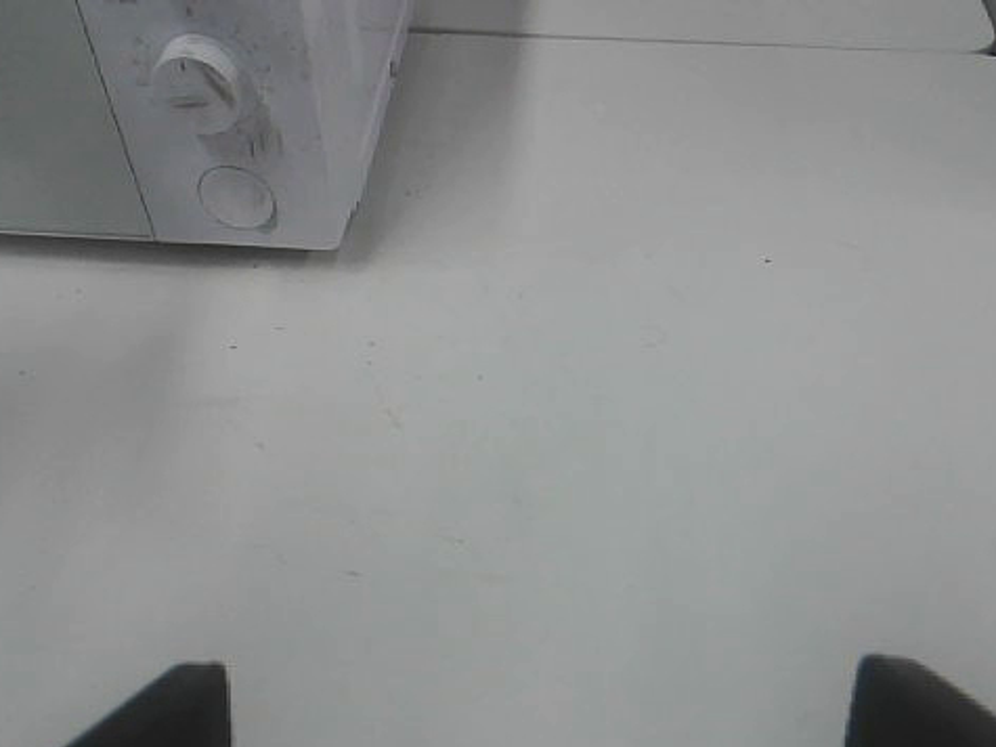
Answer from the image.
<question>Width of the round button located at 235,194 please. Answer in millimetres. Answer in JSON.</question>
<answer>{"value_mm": 35}</answer>
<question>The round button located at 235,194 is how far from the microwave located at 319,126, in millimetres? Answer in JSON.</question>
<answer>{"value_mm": 58}</answer>
